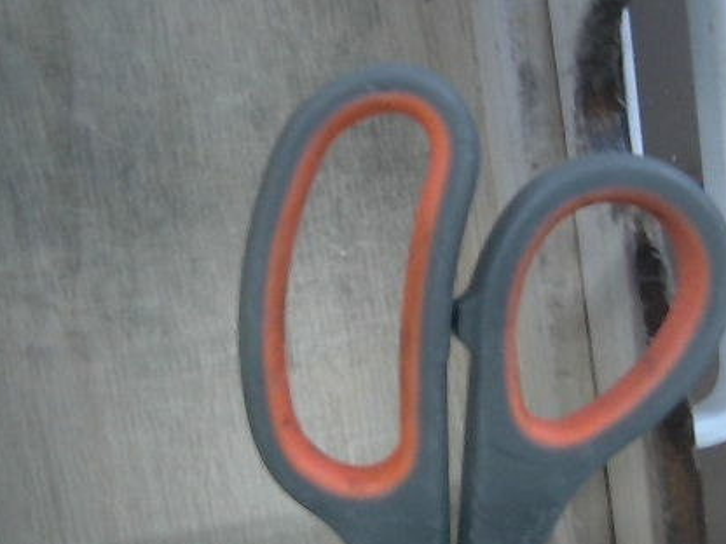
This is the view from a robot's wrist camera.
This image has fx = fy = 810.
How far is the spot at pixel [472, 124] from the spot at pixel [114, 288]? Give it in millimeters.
It comes to 127 mm.
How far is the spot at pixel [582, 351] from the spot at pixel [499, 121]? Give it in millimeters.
It comes to 64 mm.
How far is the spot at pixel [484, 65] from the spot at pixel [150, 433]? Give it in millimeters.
It comes to 138 mm.
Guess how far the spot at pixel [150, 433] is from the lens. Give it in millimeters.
I'd estimate 228 mm.
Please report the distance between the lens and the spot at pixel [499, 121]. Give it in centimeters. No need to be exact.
About 21 cm.
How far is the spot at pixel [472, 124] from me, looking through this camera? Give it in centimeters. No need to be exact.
Roughly 14 cm from the viewpoint.
